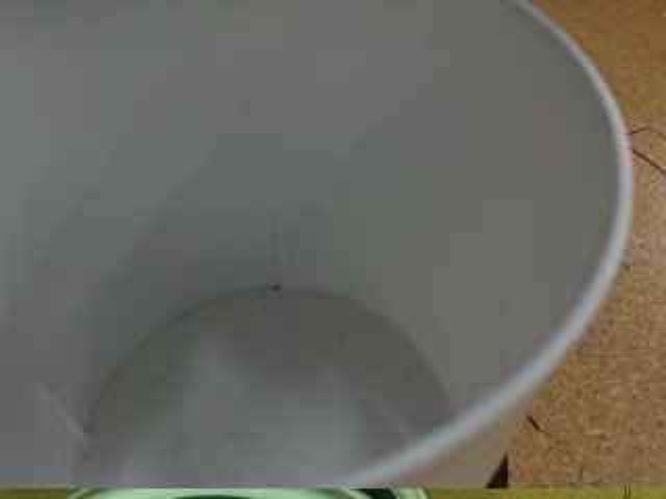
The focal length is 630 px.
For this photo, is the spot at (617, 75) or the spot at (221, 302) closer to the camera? The spot at (221, 302)
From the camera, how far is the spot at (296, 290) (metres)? 0.203 m
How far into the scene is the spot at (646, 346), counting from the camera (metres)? 0.231 m
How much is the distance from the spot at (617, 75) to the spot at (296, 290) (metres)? 0.274 m
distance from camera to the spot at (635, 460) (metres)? 0.198 m
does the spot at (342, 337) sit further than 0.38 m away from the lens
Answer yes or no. No
